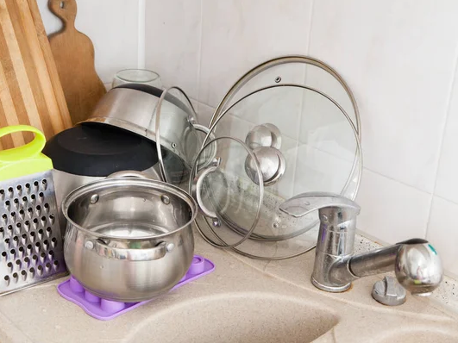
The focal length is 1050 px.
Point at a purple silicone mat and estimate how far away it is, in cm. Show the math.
Pixel: (116, 307)
Endpoints: (65, 298), (214, 269)
Size in the image = sqrt((214 - 65)^2 + (298 - 269)^2) = 152 px
True size: about 20.5 cm
Depth = focal length * true size / size in the image = 1050 * 20.5 / 152 = 141.6 cm
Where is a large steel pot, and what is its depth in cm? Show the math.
Pixel: (129, 238)
Endpoints: (65, 241), (191, 234)
Size in the image = sqrt((191 - 65)^2 + (241 - 234)^2) = 126 px
True size: about 16.6 cm
Depth = focal length * true size / size in the image = 1050 * 16.6 / 126 = 138.3 cm
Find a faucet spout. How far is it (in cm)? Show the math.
Pixel: (352, 266)
Endpoints: (281, 209), (438, 283)
Size in the image = sqrt((438 - 281)^2 + (283 - 209)^2) = 174 px
True size: about 23.0 cm
Depth = focal length * true size / size in the image = 1050 * 23.0 / 174 = 138.8 cm
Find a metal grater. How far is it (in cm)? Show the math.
Pixel: (15, 234)
Endpoints: (10, 291), (40, 133)
Size in the image = sqrt((40 - 10)^2 + (291 - 133)^2) = 161 px
True size: about 21.9 cm
Depth = focal length * true size / size in the image = 1050 * 21.9 / 161 = 142.8 cm
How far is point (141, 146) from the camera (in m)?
1.56
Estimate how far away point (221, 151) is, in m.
1.52
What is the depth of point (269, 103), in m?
1.52
